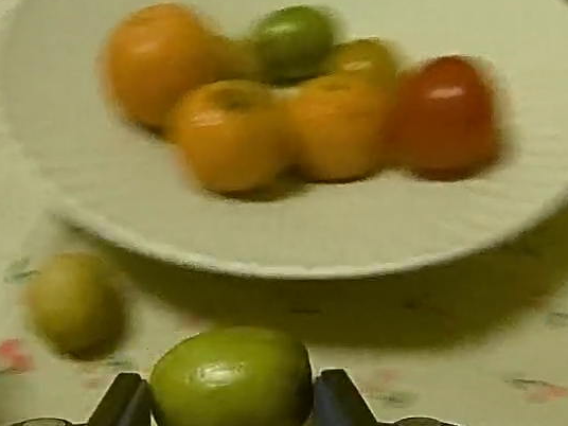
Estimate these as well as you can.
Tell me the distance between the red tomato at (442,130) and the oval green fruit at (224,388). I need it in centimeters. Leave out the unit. 12
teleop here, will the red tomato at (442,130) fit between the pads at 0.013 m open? no
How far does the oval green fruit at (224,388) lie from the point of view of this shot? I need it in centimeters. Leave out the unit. 13
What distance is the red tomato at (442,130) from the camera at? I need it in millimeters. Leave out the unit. 225
